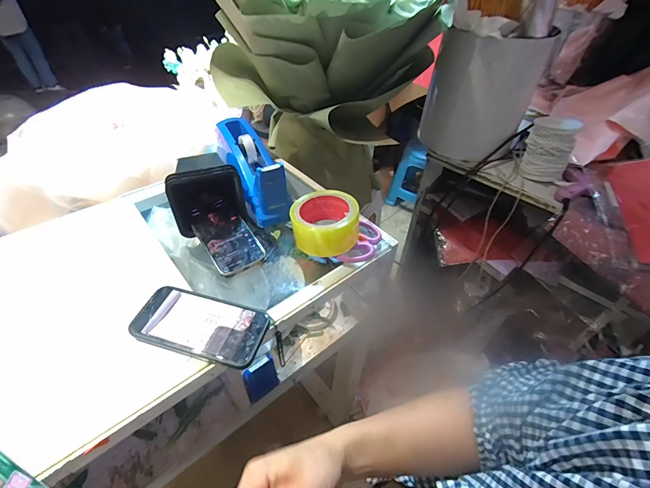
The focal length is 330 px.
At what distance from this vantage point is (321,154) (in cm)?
78.1

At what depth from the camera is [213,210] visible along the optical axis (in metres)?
0.53

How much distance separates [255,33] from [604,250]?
2.465 ft

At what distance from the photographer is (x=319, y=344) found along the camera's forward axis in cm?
57.7

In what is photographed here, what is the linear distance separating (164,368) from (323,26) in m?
0.54

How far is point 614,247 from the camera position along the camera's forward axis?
2.023 feet

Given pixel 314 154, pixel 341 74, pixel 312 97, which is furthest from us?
pixel 314 154

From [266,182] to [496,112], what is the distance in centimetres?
60.9

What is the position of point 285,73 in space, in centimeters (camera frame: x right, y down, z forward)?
(-7.4, -31.6, 60.6)

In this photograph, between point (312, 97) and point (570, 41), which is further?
point (570, 41)

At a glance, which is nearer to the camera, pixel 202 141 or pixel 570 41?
pixel 202 141

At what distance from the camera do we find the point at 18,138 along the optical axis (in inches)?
30.27

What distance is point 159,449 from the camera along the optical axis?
0.46 meters

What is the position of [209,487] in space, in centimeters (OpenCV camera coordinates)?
(-32.4, 68.2, 91.5)

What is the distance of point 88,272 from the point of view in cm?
50.8

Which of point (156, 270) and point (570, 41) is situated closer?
point (156, 270)

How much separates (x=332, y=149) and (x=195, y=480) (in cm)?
97.8

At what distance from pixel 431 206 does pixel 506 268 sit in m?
0.26

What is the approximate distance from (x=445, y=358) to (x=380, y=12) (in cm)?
88.1

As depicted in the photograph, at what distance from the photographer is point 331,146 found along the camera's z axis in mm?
779

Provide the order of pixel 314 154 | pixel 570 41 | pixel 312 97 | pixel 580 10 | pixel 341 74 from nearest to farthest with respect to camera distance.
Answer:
pixel 341 74 → pixel 312 97 → pixel 314 154 → pixel 580 10 → pixel 570 41

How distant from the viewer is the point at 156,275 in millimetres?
486

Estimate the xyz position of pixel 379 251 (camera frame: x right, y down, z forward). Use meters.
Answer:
(0.086, 0.013, 0.513)
